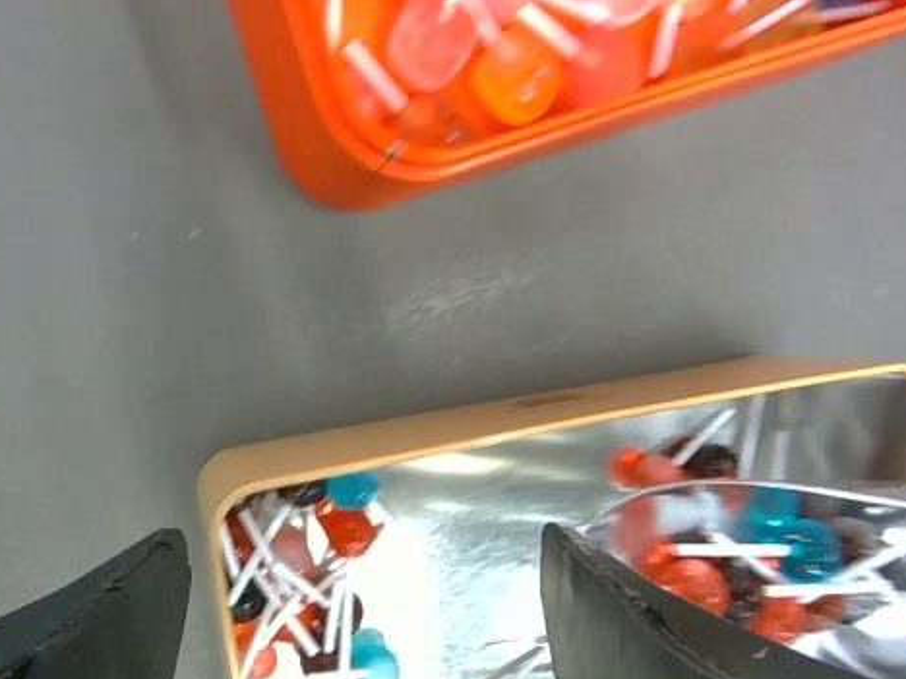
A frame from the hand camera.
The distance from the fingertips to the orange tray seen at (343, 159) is 3.1 in.
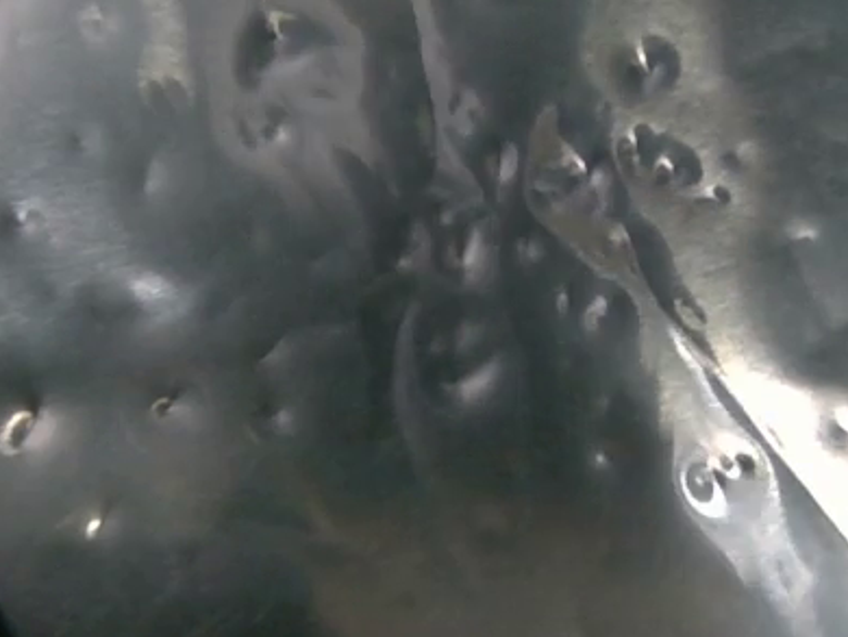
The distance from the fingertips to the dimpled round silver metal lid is 3.8 in.
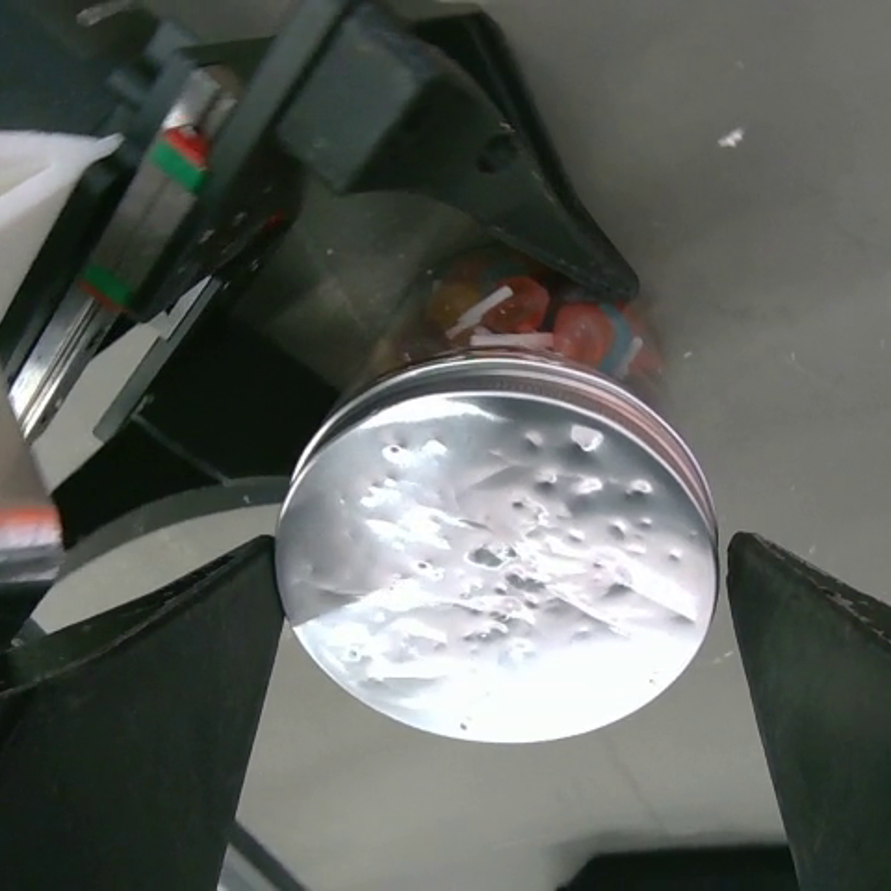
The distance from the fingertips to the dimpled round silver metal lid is 0.6 in.
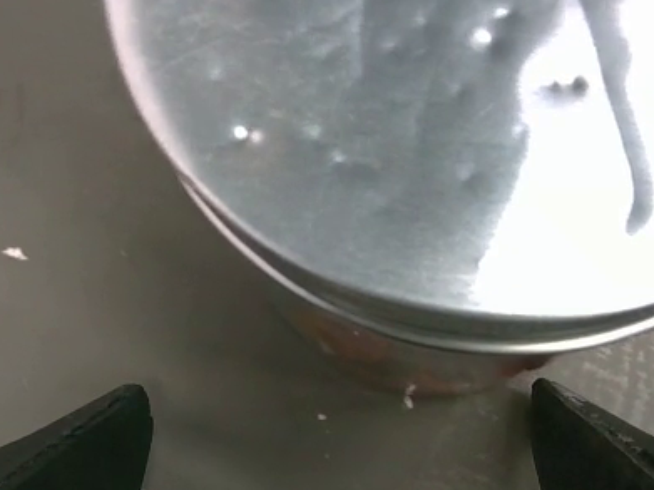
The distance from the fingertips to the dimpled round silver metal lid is 3.8 in.
